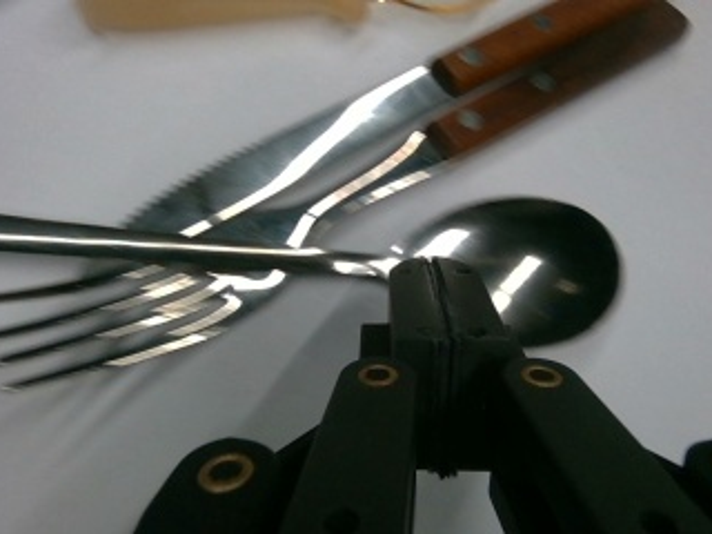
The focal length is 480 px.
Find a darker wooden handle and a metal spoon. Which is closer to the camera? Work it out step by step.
Darker wooden handle: pixel (608, 52), depth ≈ 14.5 cm
Metal spoon: pixel (532, 241), depth ≈ 11.0 cm
Compare the depths: 11.0 < 14.5
Answer: metal spoon
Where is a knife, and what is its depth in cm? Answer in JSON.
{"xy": [337, 139], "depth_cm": 12.9}
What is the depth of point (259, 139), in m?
0.13
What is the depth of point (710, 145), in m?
0.15
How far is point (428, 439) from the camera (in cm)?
7.8
